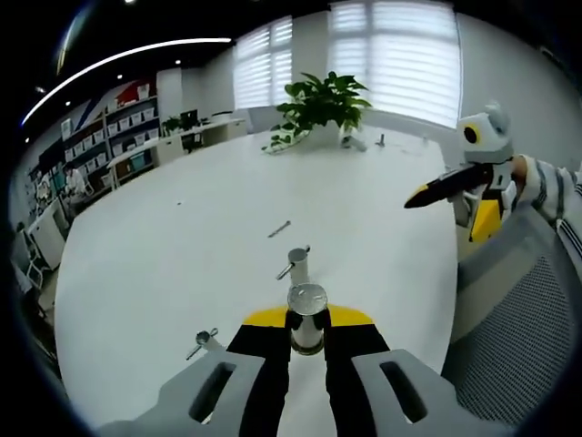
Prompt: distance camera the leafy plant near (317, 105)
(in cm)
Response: 70.7cm

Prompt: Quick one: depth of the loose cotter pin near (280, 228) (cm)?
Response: 33.1cm

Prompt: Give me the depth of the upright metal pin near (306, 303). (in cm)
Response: 8.9cm

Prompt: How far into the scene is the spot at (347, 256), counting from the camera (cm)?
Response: 27.7cm

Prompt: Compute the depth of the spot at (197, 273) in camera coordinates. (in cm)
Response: 24.4cm

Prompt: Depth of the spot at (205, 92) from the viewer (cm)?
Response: 398.2cm

